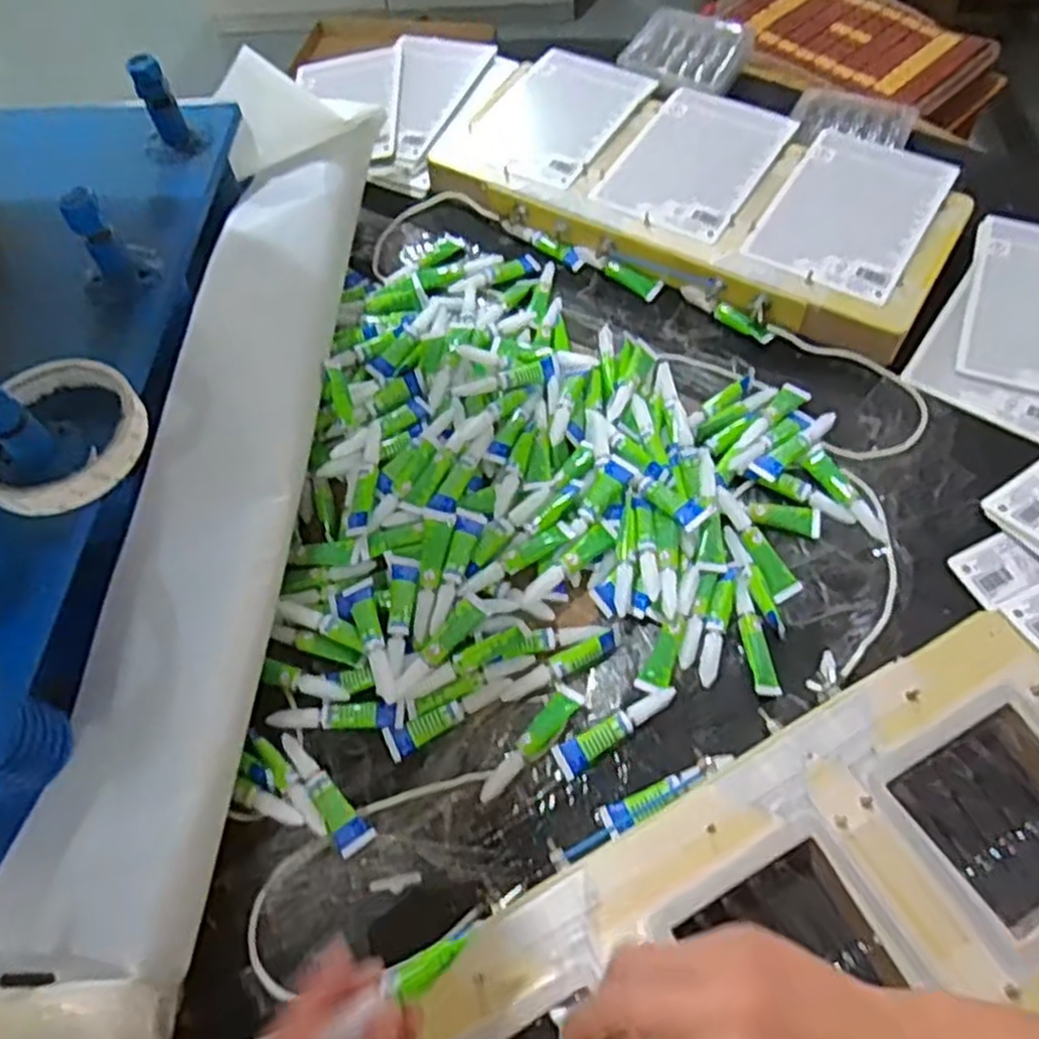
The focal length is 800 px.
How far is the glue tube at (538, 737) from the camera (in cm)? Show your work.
Edges: (574, 690), (485, 804)
Real span ≈ 8.5 cm
Apparent span = √((574 - 485)² + (804 - 690)²) = 145 px
Distance from the camera = focal length × real span / apparent span = 800 × 8.5 / 145 = 46.9 cm
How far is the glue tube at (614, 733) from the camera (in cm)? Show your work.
Edges: (557, 768), (675, 688)
Real span ≈ 8.4 cm
Apparent span = √((675 - 557)² + (768 - 688)²) = 143 px
Distance from the camera = focal length × real span / apparent span = 800 × 8.4 / 143 = 47.0 cm
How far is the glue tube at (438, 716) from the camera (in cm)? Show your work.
Edges: (389, 755), (510, 679)
Real span ≈ 8.6 cm
Apparent span = √((510 - 389)² + (755 - 679)²) = 143 px
Distance from the camera = focal length × real span / apparent span = 800 × 8.6 / 143 = 48.1 cm
